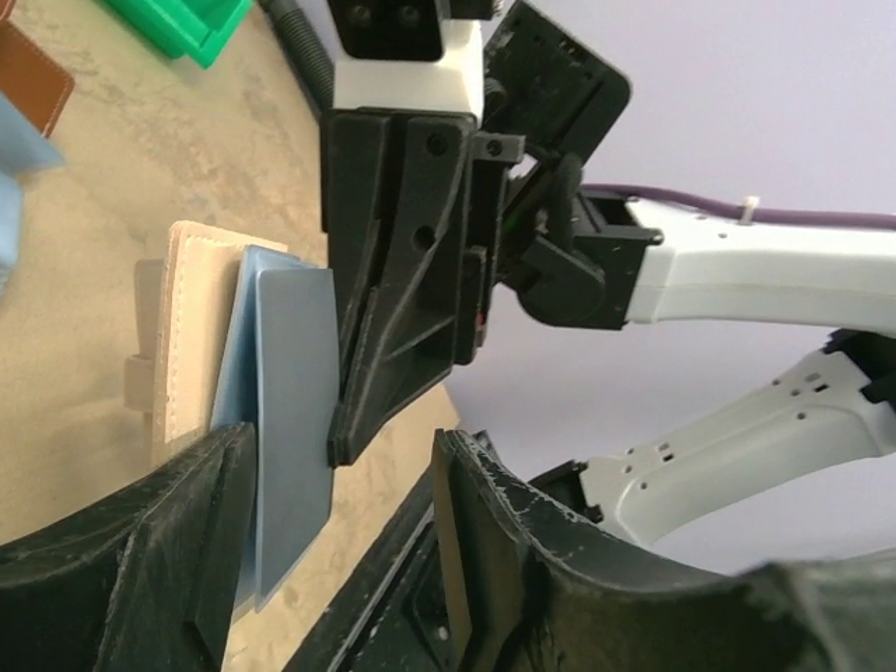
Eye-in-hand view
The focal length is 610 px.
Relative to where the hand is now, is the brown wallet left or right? Left.
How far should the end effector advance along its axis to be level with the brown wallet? Close to 20.9 cm.
